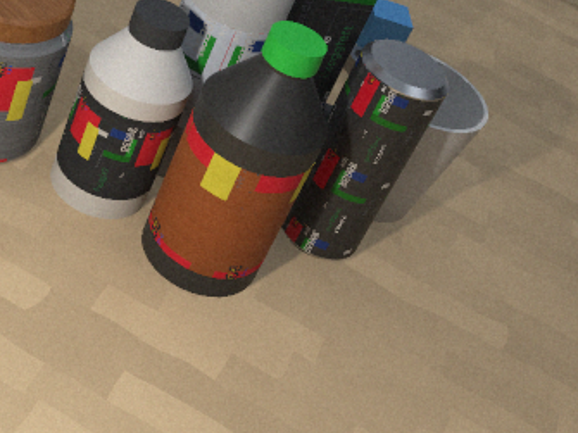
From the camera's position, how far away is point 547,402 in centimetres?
63.0

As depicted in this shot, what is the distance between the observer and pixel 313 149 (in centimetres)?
53.3

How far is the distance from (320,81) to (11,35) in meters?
0.217

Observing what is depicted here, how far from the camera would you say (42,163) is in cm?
61.1

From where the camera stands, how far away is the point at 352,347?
1.969ft

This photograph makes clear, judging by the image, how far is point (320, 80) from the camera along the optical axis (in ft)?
2.206

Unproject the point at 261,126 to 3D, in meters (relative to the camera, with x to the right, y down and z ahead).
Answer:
(-0.014, -0.044, 0.517)

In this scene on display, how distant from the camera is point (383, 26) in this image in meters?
0.843

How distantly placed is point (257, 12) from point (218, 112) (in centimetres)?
7.8

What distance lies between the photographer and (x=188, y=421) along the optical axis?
51.9 centimetres

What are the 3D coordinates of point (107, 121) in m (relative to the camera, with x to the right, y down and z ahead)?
(-0.096, -0.050, 0.554)

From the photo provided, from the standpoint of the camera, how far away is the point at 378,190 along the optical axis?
60.9cm

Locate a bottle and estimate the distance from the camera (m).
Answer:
(125, 114), 0.549 m
